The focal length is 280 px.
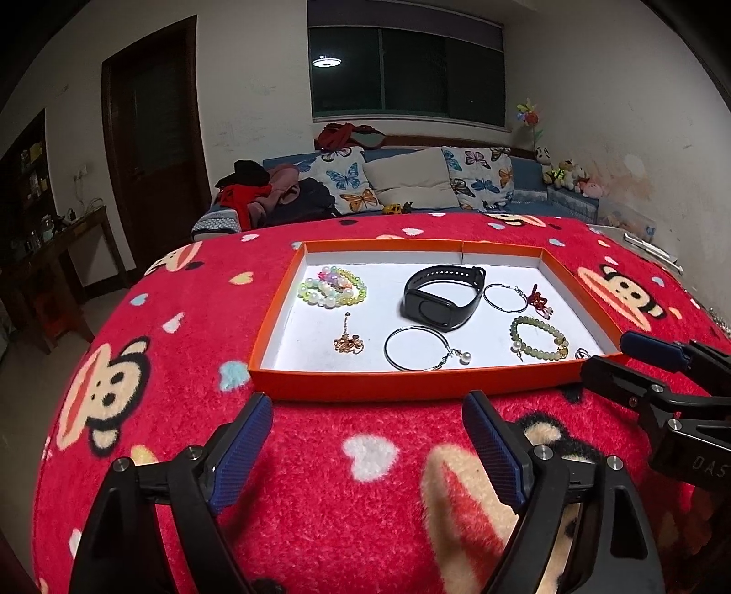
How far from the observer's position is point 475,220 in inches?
17.95

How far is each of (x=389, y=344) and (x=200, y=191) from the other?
2108 mm

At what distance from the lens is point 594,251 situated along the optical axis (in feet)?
1.221

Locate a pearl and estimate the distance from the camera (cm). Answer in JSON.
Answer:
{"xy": [466, 357], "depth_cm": 19.4}

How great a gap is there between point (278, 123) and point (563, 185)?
86.63 inches

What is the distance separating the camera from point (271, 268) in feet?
1.078

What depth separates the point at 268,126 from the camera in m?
1.503

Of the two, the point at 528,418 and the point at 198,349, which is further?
the point at 198,349

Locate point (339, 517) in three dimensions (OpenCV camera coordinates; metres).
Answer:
(-0.014, 0.100, 0.116)

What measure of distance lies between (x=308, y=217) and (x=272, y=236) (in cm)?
95.6

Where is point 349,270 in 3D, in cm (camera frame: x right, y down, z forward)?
(-1.9, -5.1, 30.2)

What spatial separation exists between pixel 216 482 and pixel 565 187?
2518 mm

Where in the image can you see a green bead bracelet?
[538,338]

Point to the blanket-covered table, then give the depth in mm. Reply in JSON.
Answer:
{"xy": [183, 328], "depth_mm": 241}

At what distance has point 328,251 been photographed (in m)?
0.309

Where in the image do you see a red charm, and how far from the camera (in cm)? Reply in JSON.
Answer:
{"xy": [537, 300], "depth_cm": 25.0}

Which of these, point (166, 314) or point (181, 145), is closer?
point (166, 314)

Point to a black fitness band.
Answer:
(440, 297)

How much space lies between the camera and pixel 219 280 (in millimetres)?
315

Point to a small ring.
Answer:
[582,352]

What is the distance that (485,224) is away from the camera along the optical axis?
0.441m

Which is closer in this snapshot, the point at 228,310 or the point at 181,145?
the point at 228,310

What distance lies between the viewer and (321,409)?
17.1 cm
